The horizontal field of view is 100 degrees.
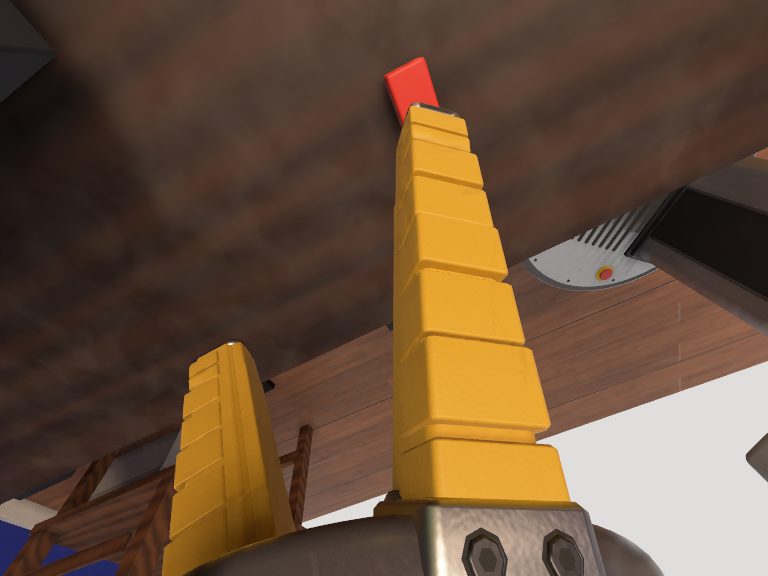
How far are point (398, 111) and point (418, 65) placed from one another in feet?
0.08

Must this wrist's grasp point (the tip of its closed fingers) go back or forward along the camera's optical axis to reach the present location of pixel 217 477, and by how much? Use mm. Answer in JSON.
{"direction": "back", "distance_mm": 55}

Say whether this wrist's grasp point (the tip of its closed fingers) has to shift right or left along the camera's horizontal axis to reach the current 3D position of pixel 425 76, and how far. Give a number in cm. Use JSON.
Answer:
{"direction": "right", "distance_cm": 2.6}

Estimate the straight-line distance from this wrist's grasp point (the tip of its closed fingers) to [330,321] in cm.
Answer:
14.7

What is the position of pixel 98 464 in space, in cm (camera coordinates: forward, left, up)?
(119.2, 105.0, -64.9)

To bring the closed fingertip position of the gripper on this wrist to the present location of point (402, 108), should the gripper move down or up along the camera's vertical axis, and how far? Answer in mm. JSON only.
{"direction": "up", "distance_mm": 107}

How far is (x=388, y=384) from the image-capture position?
1428 millimetres

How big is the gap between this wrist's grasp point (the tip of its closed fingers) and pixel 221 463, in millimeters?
77

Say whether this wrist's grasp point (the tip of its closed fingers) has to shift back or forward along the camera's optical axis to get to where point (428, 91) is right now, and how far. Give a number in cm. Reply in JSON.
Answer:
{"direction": "forward", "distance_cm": 3.3}

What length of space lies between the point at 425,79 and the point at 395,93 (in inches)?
0.67

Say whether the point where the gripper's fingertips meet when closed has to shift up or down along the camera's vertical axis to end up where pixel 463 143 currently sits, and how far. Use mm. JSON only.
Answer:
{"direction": "up", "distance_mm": 46}

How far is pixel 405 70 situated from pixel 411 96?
1.2cm

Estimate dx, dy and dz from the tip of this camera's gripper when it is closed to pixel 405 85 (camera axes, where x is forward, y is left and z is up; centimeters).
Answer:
(3.0, -1.5, 11.6)

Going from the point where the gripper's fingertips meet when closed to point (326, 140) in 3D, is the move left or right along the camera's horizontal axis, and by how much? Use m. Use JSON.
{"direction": "left", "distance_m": 0.032}

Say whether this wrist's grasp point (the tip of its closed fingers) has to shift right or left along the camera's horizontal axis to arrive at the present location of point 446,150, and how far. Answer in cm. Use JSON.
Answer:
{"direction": "right", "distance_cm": 1.9}

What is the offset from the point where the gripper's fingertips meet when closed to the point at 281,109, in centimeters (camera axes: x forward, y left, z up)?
(5.1, 5.7, 11.5)

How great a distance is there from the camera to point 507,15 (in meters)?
0.18

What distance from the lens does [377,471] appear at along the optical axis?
1.81 m

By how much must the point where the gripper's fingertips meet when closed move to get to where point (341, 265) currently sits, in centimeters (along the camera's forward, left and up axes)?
(11.1, 2.9, 2.6)

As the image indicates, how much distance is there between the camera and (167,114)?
189 millimetres
